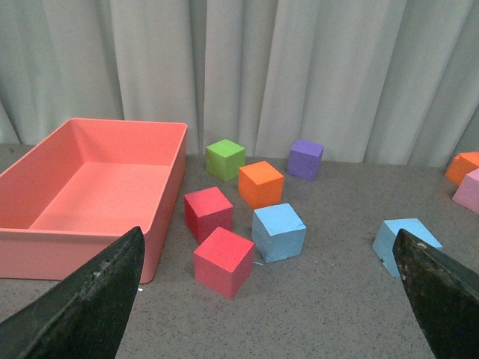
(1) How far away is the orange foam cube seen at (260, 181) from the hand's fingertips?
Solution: 43.1 cm.
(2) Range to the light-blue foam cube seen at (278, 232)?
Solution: 42.5 cm.
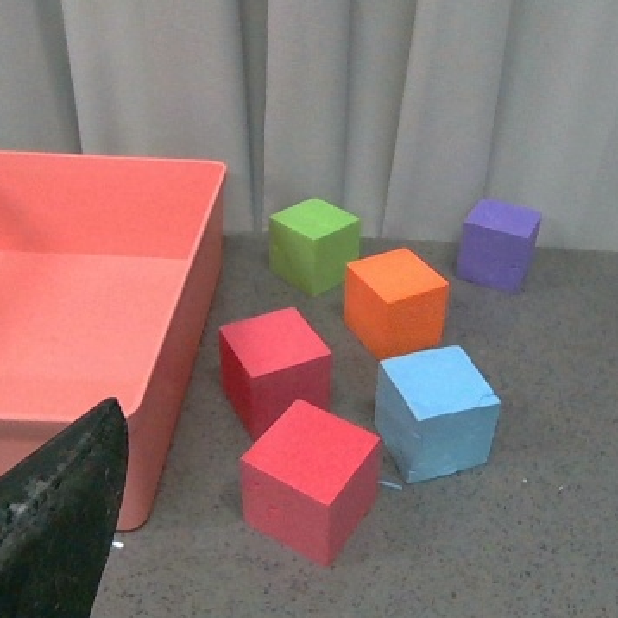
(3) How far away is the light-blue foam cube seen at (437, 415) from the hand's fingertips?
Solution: 32.9 cm.
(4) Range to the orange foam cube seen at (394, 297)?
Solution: 53.0 cm.
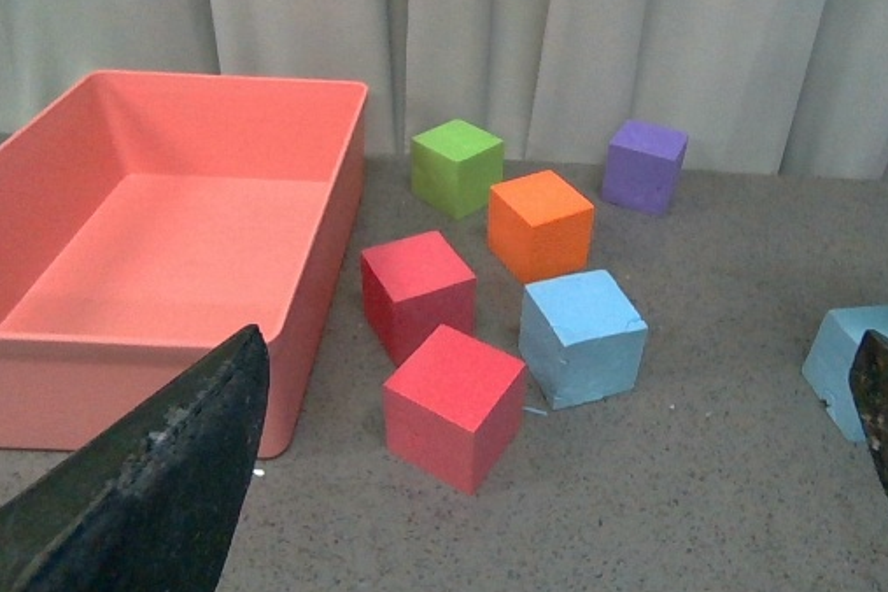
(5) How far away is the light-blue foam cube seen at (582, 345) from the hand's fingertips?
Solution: 33.0 cm.
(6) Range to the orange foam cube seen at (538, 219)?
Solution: 53.0 cm.
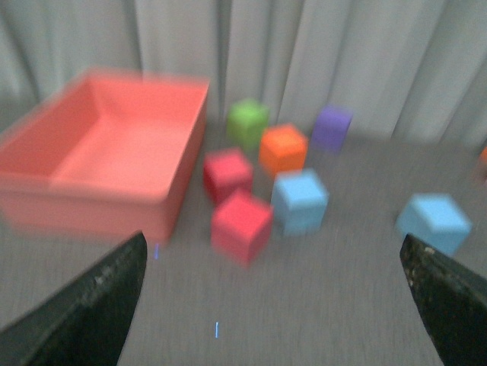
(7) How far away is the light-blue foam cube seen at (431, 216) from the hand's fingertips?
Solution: 39.3 cm.
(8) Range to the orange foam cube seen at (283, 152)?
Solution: 50.9 cm.
